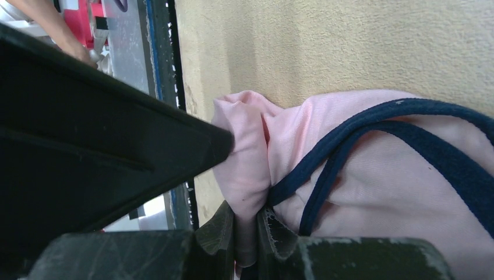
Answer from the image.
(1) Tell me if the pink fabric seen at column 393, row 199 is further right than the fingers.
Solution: Yes
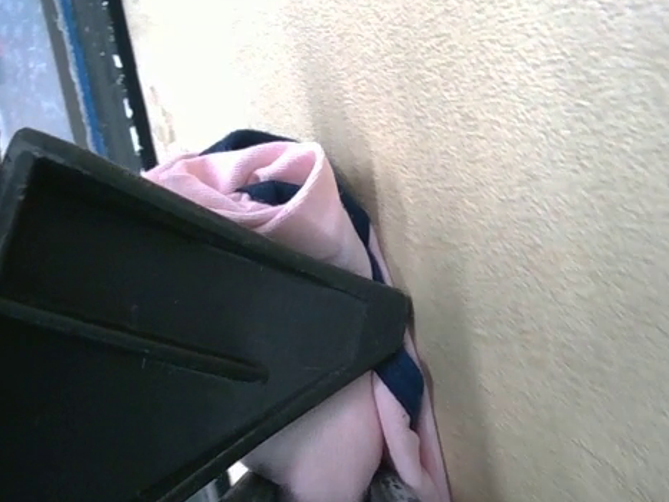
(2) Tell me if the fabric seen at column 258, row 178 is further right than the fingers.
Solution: No
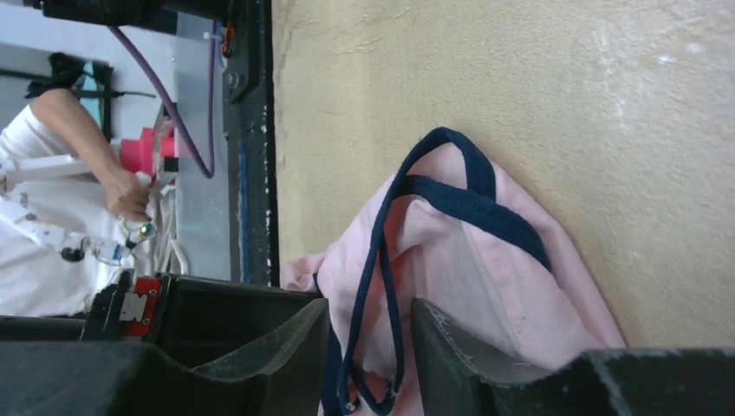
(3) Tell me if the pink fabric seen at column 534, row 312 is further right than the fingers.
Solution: Yes
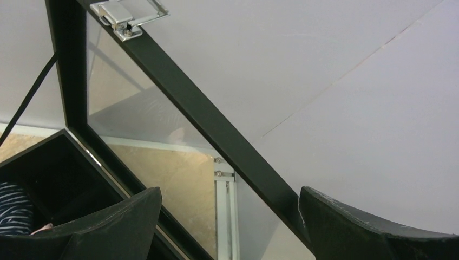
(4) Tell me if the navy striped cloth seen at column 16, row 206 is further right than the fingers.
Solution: No
